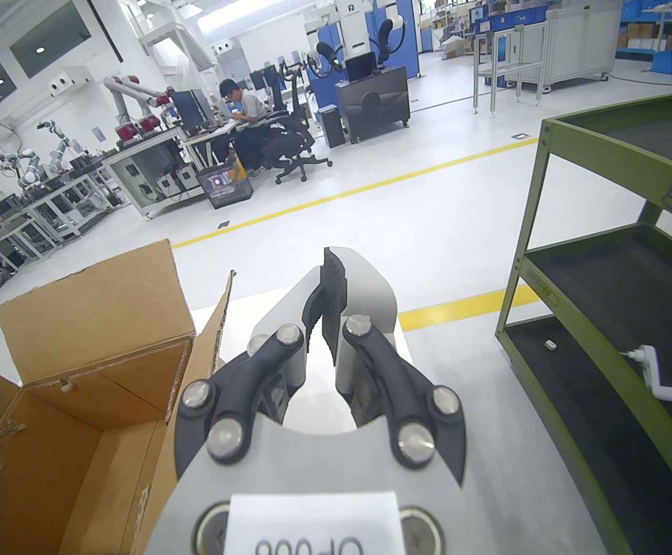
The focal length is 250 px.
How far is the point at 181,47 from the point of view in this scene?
13.280 feet

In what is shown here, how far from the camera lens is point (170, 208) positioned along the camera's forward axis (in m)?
3.427

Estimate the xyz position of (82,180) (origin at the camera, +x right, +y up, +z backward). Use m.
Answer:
(-4.083, 1.533, -4.074)

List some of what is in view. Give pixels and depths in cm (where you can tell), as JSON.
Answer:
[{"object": "green shelf cart", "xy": [604, 264]}, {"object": "box", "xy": [94, 367], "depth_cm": 31.3}]

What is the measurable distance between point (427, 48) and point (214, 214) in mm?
5938

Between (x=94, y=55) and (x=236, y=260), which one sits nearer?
(x=236, y=260)

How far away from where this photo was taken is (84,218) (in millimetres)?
4002

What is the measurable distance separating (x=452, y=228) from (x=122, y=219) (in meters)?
4.541

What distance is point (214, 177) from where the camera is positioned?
275.0 cm

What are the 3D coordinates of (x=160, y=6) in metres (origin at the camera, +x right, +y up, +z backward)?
(-2.870, 4.677, -3.996)

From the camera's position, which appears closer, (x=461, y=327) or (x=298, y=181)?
(x=461, y=327)

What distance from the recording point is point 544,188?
1.496m

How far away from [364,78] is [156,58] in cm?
409.9

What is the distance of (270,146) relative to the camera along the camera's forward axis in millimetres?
2749

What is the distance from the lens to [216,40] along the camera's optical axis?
4.433m

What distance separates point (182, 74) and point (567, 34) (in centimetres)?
536.6

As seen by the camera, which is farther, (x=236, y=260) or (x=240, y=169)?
(x=240, y=169)

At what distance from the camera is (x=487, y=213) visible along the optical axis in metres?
1.486
